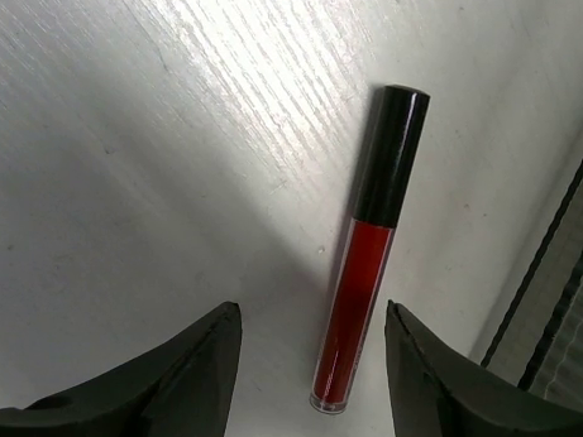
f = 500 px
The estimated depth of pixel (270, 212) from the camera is 0.143m.
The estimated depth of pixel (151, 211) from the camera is 0.135m.
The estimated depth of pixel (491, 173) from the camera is 0.159m.
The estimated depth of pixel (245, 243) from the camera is 0.144m.
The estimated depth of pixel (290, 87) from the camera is 0.135m.
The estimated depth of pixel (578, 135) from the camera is 0.164m.
